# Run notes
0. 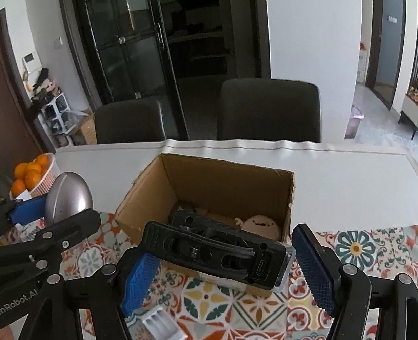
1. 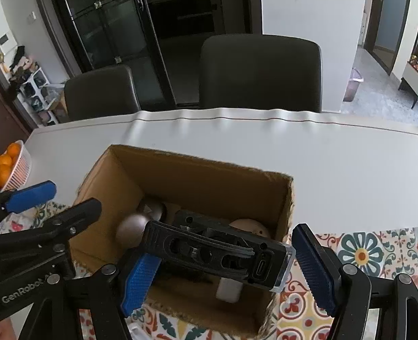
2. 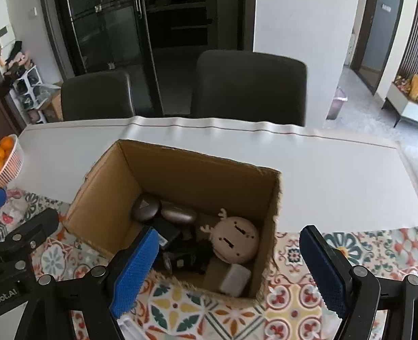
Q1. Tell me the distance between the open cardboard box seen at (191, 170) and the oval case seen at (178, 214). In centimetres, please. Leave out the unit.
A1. 9.1

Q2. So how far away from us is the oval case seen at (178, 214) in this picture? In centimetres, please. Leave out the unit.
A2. 32.7

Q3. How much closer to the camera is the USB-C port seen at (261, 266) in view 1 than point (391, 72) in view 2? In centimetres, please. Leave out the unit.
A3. 144.5

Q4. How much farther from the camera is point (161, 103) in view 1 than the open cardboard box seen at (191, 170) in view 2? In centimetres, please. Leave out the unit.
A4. 148.8

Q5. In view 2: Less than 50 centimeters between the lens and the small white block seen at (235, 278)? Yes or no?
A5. Yes.

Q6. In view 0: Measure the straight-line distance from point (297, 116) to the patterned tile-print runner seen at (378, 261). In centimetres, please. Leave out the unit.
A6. 54.9

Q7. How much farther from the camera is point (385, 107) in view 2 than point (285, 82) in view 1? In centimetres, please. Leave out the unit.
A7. 122.2

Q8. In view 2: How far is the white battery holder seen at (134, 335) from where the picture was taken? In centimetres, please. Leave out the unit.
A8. 23.4

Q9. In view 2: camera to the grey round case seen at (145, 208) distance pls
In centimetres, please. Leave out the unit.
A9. 34.6

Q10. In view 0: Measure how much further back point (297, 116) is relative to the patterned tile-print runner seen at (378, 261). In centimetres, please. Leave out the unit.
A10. 40.3

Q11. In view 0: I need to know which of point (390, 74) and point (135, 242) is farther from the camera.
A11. point (390, 74)

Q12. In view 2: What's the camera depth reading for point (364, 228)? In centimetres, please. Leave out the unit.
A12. 31.7

